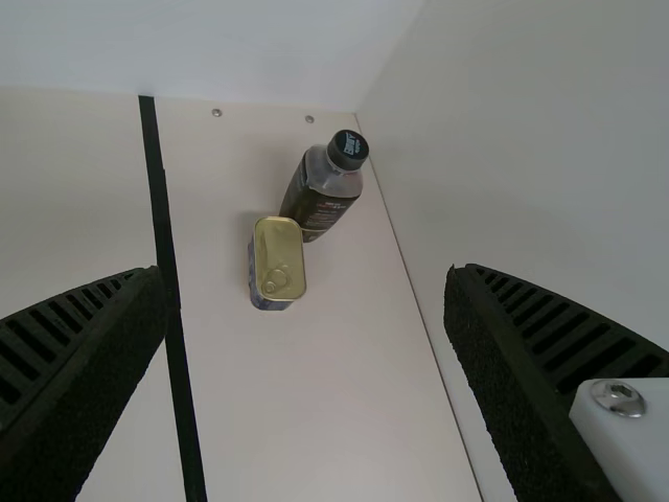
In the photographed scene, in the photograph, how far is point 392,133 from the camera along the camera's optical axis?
59.5cm

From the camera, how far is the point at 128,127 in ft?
1.661

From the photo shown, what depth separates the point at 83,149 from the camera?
47.2 centimetres

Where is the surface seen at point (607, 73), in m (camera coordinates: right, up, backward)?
(0.226, 0.146, -0.337)

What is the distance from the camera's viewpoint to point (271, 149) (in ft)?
1.901

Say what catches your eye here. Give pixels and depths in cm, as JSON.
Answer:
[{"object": "tin", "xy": [276, 261], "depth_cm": 45.5}]

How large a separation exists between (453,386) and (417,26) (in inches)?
18.30

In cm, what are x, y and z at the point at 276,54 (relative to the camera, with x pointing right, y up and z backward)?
(-7.7, 25.5, -53.3)

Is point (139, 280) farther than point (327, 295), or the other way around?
point (327, 295)

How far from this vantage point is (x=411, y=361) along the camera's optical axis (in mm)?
521

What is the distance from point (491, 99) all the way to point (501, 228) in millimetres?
139

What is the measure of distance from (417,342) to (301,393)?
0.567 feet

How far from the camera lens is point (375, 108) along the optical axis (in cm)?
62.6

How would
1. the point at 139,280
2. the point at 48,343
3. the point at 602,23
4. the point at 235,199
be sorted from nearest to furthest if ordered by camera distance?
the point at 48,343 → the point at 139,280 → the point at 602,23 → the point at 235,199

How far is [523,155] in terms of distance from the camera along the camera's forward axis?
41.2cm

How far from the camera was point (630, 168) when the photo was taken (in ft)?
1.075

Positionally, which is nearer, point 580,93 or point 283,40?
point 580,93

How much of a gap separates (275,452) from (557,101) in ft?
1.425
